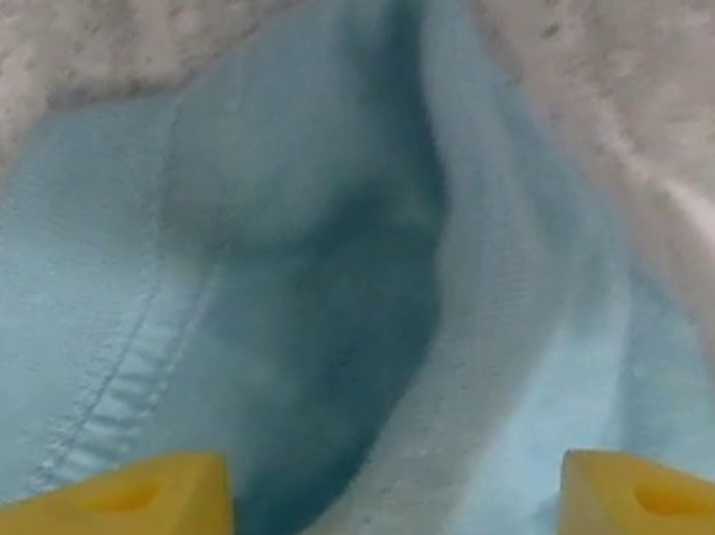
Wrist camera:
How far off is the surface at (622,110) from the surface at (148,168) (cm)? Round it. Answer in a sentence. The 3D distance between the surface at (148,168) and the surface at (622,110) comes to 6 centimetres.
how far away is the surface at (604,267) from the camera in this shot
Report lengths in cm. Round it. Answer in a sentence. Looking through the camera, the surface at (604,267) is about 13 centimetres away.
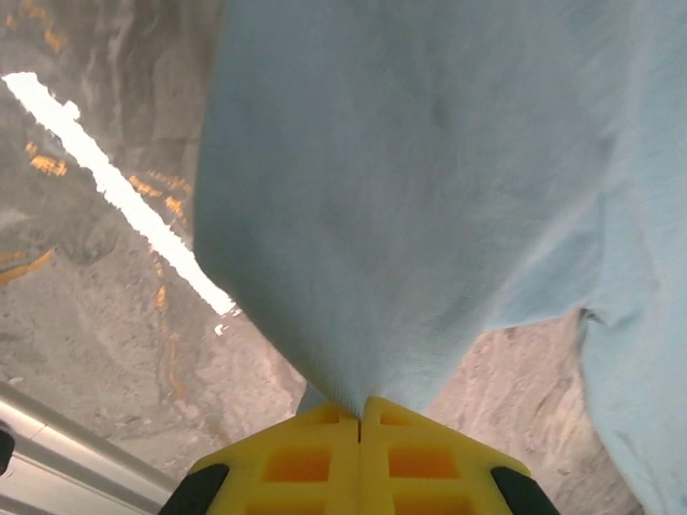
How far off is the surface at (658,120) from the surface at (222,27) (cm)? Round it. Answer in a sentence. The 3D distance between the surface at (222,27) and the surface at (658,120) comes to 15 centimetres.
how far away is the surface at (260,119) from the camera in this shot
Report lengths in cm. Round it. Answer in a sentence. Looking through the camera, the surface at (260,119) is about 11 centimetres away.
